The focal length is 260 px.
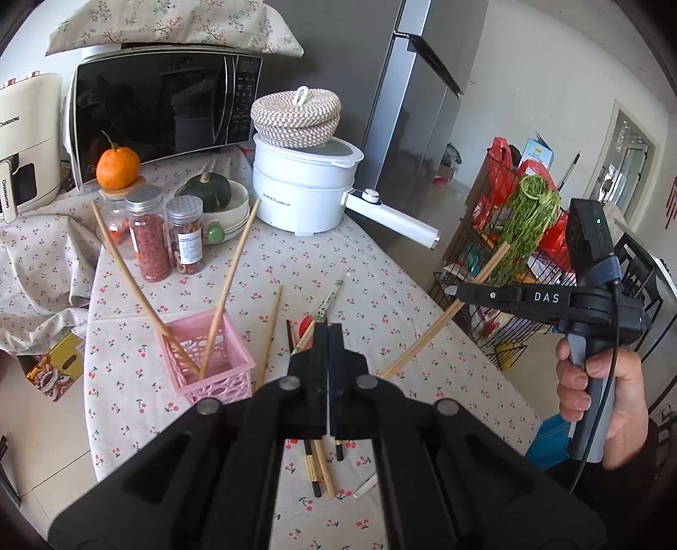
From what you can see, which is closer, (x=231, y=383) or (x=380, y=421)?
(x=380, y=421)

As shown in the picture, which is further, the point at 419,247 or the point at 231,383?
the point at 419,247

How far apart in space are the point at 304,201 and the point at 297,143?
0.369 ft

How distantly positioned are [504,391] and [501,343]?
26.4cm

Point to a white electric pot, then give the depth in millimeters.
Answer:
(305, 191), 470 millimeters

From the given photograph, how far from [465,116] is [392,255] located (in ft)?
7.14

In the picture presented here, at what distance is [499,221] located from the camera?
48.4cm

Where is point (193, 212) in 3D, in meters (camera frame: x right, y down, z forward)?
(-0.192, -0.076, 0.334)

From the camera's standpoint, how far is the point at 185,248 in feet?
1.17

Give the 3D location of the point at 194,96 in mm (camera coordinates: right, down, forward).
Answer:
(-287, -367, 423)

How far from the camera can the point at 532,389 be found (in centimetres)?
58.6

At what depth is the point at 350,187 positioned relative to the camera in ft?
1.72

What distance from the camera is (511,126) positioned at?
1.86 meters

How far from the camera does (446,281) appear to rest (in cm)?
68.3

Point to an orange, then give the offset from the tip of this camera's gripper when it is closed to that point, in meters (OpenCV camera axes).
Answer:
(117,167), offset (-0.327, -0.188, 0.156)

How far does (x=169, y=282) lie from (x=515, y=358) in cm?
92.1

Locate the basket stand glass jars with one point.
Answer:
(148,237)

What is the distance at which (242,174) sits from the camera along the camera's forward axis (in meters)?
0.70

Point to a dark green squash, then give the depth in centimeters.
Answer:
(210,193), 42.1 centimeters

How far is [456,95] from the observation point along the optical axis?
0.89 m
